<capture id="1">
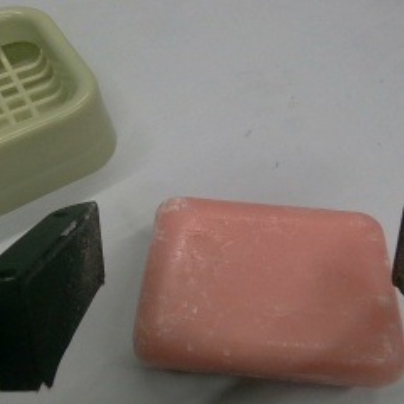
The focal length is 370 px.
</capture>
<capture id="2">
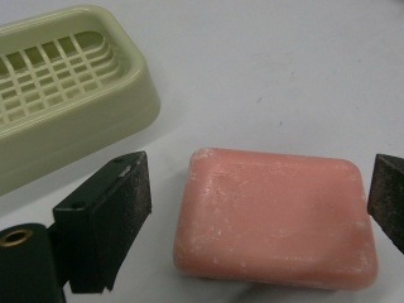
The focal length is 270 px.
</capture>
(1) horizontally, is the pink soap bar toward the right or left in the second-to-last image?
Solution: right
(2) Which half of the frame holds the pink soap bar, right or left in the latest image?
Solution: right
